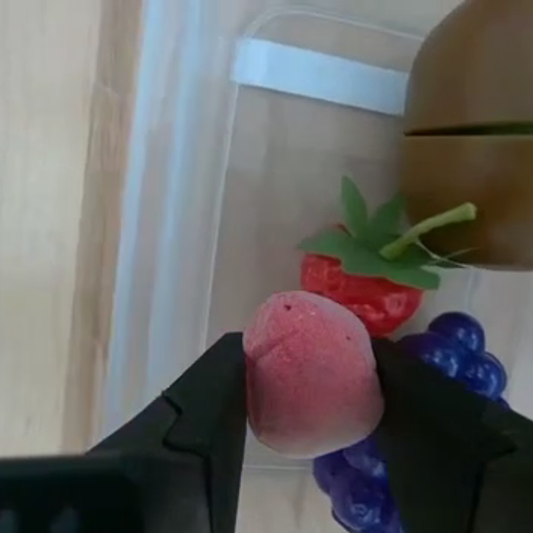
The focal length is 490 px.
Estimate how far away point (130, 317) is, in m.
0.132
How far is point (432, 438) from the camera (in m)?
0.072
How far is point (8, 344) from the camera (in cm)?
12.6
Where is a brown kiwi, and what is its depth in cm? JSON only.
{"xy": [526, 129], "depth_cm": 10.5}
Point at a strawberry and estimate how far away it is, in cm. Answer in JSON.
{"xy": [365, 288], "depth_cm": 11.4}
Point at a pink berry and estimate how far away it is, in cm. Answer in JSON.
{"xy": [309, 371], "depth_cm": 8.8}
